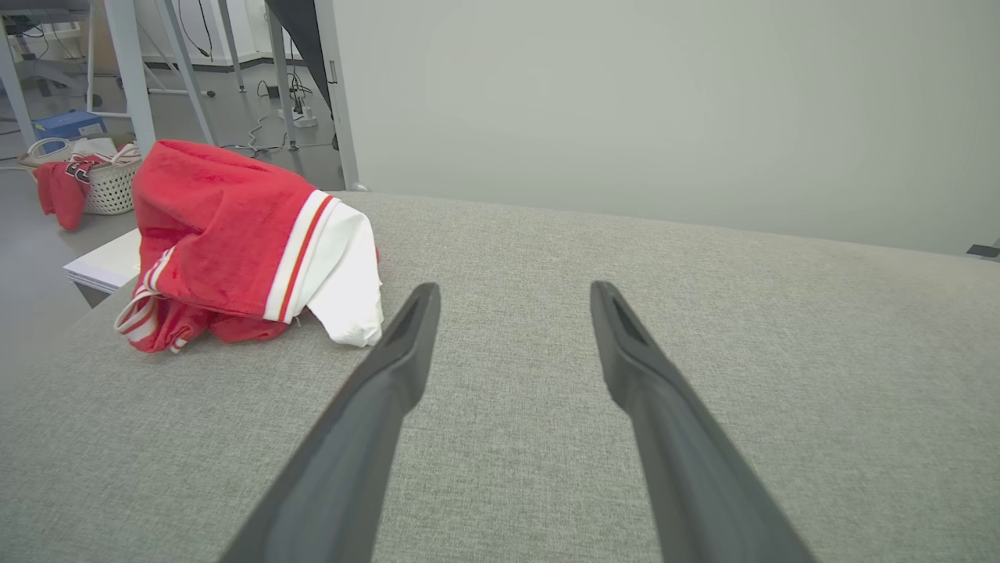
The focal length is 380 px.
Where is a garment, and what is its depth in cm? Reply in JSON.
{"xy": [255, 249], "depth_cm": 23.3}
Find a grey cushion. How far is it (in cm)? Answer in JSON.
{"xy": [828, 337], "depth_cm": 28.6}
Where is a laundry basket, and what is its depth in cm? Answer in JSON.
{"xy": [109, 196], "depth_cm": 98.2}
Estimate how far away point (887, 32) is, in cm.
47.2
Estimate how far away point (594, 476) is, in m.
0.197
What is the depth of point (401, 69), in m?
0.592
